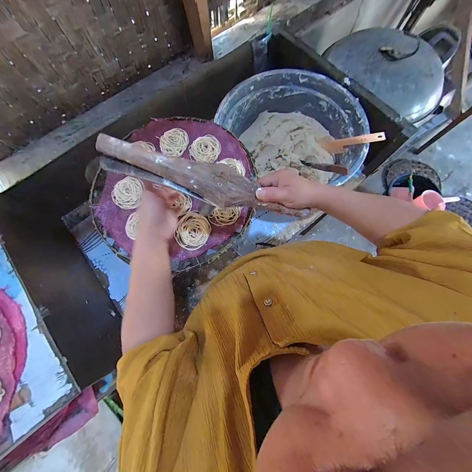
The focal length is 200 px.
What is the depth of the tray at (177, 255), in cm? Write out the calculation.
Edges: (91, 211), (253, 211)
Physical span ≈ 37.9 cm
Span in pixels = 253 - 91 = 162 px
Distance = focal length × physical span / span in pixels = 200 × 37.9 / 162 = 46.8 cm
